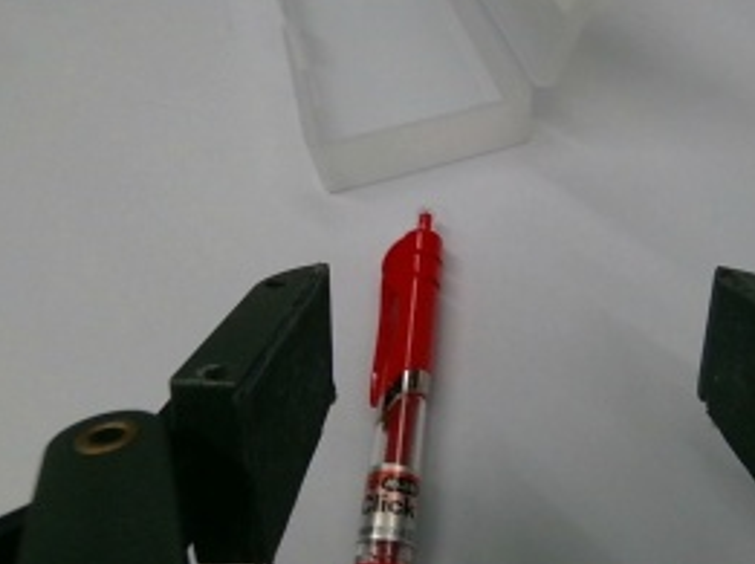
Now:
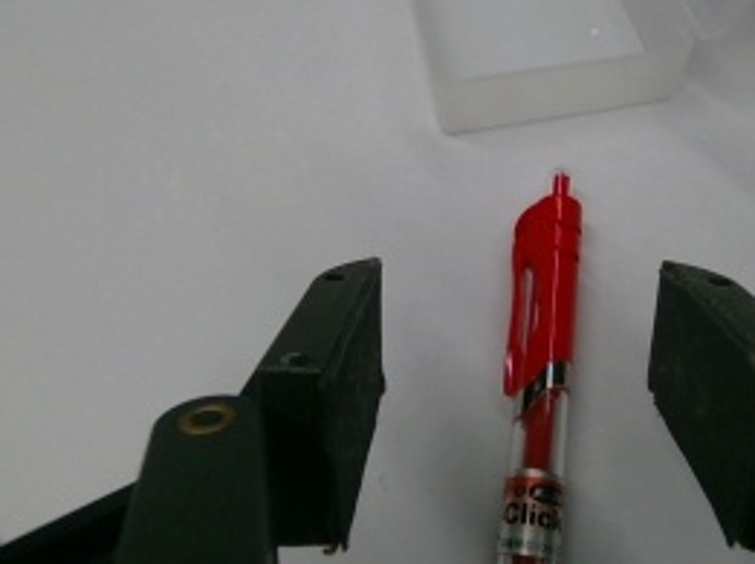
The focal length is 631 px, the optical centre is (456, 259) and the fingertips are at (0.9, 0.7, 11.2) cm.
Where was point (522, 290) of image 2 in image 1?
[387, 315]
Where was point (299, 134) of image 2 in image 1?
[201, 207]
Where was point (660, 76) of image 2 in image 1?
[514, 121]
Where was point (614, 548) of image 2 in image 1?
[474, 533]
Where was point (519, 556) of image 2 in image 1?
[372, 541]
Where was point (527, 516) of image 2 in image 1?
[379, 504]
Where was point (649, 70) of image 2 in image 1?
[504, 116]
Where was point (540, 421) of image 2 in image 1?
[396, 421]
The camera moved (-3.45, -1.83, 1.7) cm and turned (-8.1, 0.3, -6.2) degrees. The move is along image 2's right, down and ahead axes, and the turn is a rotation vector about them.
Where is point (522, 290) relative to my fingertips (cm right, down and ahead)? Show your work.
In image 1: (387, 315)
Lens distortion: small
With the camera's turn undone = (387, 315) rotated by (8.1, -0.3, 6.2) degrees = (383, 218)
Shift in x = 383 - 522 = -139 px
Pixels from centre = 383 - 456 = -73 px
Depth = (focal length * move right - pixels from centre * move ahead) / shift = (631 * (-3.45) - (-73) * 1.7) / (-139) = (-2176.95 - (-124.1)) / (-139) = -2052.85 / (-139) = 14.8 cm
Right of the camera = (x - centre x) * depth / focal length = (522 - 456) * 14.8 / 631 = 1.5 cm
Down from the camera = (y - centre y) * depth / focal length = (290 - 259) * 14.8 / 631 = 0.7 cm
Offset = (right, down, depth) - fingertips = (1.5, 0.7, 14.8) - (0.9, 0.7, 11.2) = (0.6, 0.0, 3.6) cm
Would closing now pinch that exact spot? no
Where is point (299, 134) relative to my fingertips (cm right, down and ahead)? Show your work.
In image 1: (201, 207)
Lens distortion: small
With the camera's turn undone = (201, 207) rotated by (8.1, -0.3, 6.2) degrees = (203, 87)
Shift in x = 203 - 299 = -96 px
Pixels from centre = 203 - 456 = -253 px
Depth = (focal length * move right - pixels from centre * move ahead) / shift = (631 * (-3.45) - (-253) * 1.7) / (-96) = (-2176.95 - (-430.1)) / (-96) = -1746.85 / (-96) = 18.2 cm
Right of the camera = (x - centre x) * depth / focal length = (299 - 456) * 18.2 / 631 = -4.5 cm
Down from the camera = (y - centre y) * depth / focal length = (134 - 259) * 18.2 / 631 = -3.6 cm
Offset = (right, down, depth) - fingertips = (-4.5, -3.6, 18.2) - (0.9, 0.7, 11.2) = (-5.4, -4.3, 7.0) cm
Would closing now pinch that exact spot? no
